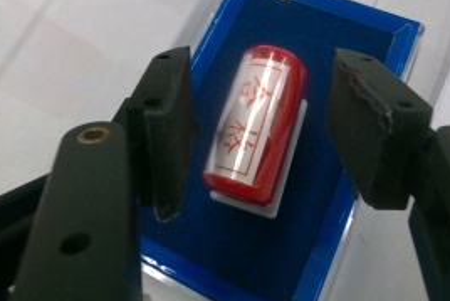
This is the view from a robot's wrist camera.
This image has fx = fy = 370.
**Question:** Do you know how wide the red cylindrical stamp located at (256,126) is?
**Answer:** It measures about 23 millimetres.

